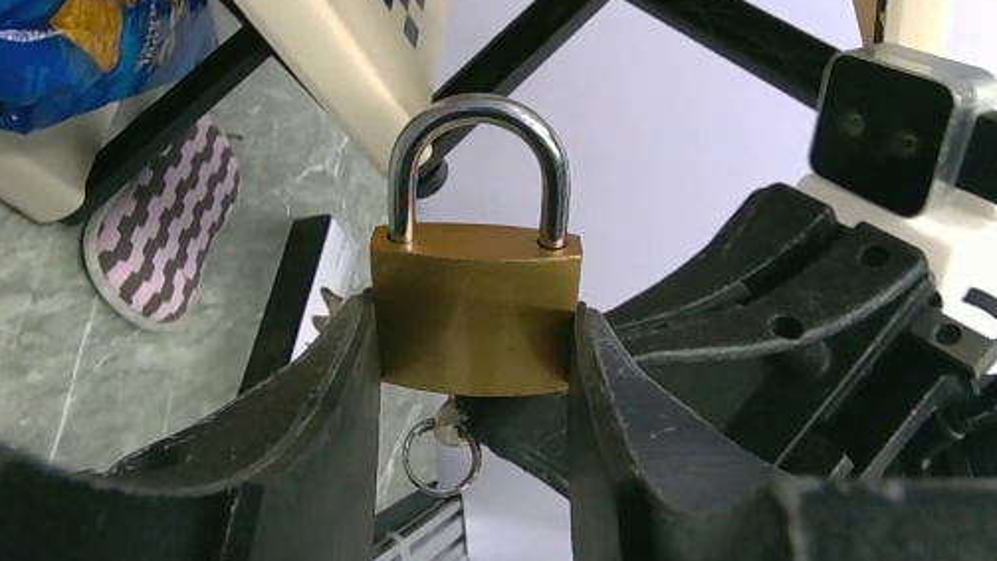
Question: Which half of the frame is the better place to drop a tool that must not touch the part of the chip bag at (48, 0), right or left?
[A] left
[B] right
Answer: B

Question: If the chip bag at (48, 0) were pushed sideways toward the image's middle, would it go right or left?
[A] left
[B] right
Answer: B

